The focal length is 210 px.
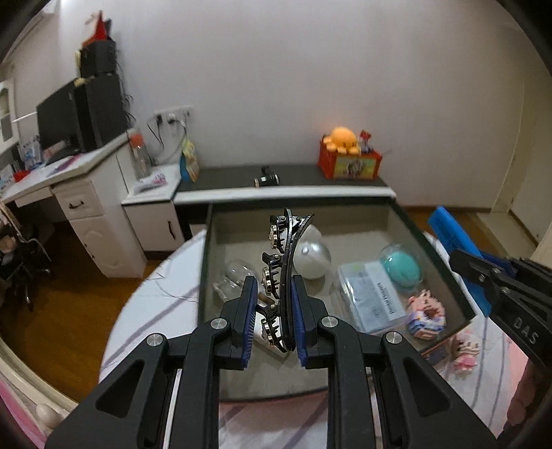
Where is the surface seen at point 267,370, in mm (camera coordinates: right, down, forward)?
(-3, 133, 166)

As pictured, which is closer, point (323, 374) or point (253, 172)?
point (323, 374)

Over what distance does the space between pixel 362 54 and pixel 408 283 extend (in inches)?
50.17

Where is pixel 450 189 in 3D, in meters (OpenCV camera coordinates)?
(1.746, -0.369, 1.489)

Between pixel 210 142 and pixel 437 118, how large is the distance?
163.1 cm

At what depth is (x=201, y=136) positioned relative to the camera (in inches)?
43.38

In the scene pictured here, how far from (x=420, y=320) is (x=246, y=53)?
48.38 inches

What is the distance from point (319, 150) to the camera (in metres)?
1.227

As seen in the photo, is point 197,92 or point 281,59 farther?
point 197,92

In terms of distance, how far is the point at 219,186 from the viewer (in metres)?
1.036

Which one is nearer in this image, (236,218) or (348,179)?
(236,218)

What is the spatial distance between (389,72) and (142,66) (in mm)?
1449

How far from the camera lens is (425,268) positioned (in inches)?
8.86

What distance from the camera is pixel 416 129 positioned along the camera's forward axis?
113.5cm

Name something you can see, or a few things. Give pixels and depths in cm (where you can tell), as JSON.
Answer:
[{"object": "clear shell", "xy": [402, 268]}, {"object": "crumpled clear wrapper", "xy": [235, 280]}, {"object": "pink toy block", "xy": [426, 316], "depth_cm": 17.6}, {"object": "flat clear packet", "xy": [371, 297]}, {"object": "shallow grey box", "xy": [207, 263], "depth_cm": 21.9}, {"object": "black hair clip", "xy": [286, 273], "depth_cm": 11.4}]

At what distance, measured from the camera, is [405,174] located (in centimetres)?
137.5

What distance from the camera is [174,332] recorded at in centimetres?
19.1

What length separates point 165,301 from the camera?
0.220 m
